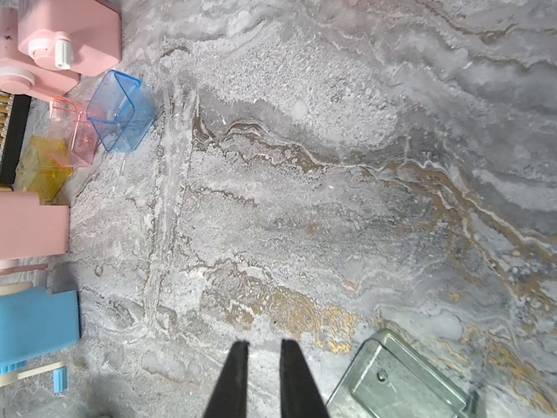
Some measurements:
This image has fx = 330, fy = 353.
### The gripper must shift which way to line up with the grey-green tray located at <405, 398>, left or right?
Right

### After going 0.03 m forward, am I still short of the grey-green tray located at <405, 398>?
Yes

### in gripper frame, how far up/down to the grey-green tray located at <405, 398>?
0.089 m down

